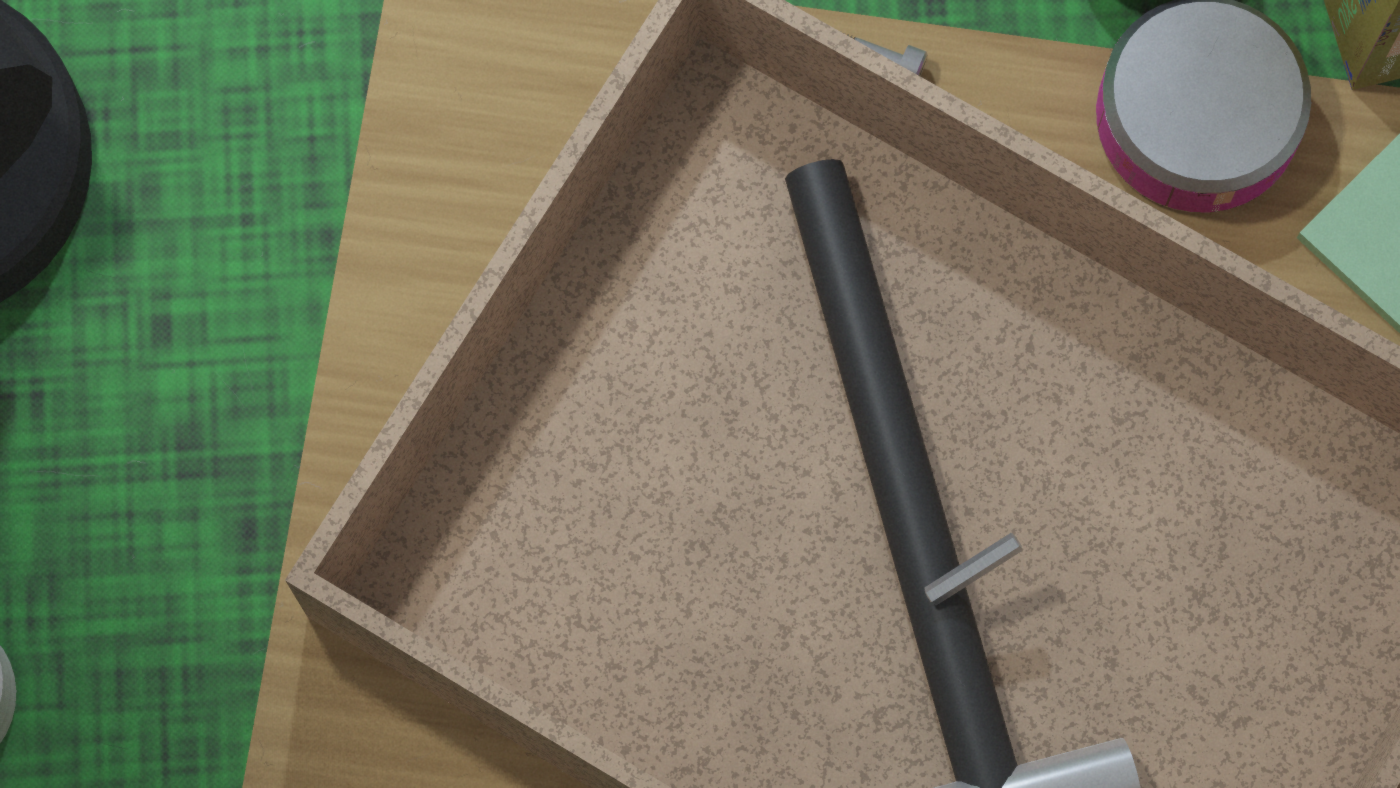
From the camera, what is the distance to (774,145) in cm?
143.4

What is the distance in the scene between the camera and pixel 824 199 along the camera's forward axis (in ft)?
4.60

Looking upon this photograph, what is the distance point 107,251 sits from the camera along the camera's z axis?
1428 mm

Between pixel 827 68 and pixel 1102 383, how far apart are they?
170 millimetres

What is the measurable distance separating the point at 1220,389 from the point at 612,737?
0.935 ft

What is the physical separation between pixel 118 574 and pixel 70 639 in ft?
0.11

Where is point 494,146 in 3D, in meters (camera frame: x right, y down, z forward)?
(-0.086, -0.103, 1.438)

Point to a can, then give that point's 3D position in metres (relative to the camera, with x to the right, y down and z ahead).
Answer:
[1203,104], at (0.205, -0.118, 1.404)

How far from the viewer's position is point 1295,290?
1.34 meters

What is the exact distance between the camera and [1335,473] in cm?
139.8

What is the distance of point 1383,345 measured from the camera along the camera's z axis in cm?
133.7

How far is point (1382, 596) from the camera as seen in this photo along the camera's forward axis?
1385 millimetres

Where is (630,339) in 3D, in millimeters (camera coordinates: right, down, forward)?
(-28, -22, 1413)

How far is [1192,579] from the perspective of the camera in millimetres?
1387

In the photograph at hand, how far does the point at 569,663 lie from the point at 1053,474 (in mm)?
210
